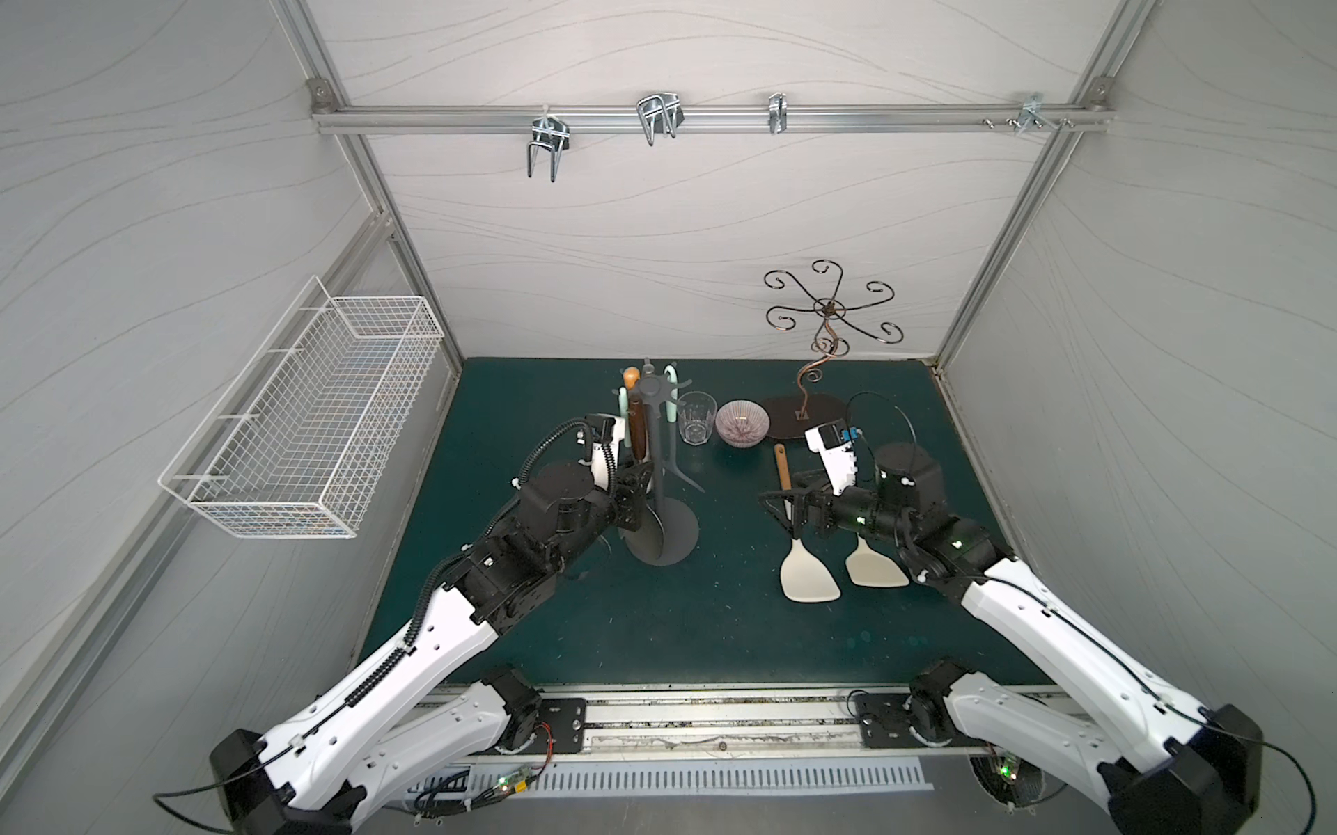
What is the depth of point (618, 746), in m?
0.737
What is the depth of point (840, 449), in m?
0.650
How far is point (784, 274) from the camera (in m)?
0.913
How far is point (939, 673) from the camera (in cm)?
68.3
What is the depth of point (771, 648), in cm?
82.3
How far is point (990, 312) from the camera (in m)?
1.101
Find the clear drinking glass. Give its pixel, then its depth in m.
(697, 416), 1.088 m
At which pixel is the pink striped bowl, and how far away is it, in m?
(743, 422), 1.104 m
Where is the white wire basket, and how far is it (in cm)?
(299, 446), 69.6 cm
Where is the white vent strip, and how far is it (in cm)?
(540, 778), 71.1 cm
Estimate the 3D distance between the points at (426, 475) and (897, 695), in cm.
93.2
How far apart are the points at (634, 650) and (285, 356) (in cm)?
66.2
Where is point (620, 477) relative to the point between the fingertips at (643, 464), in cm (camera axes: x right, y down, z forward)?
-2.3, 0.7, -8.6
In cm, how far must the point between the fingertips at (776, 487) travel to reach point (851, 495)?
12.2
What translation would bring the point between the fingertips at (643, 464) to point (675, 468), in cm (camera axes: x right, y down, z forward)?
4.2, 2.0, 11.8
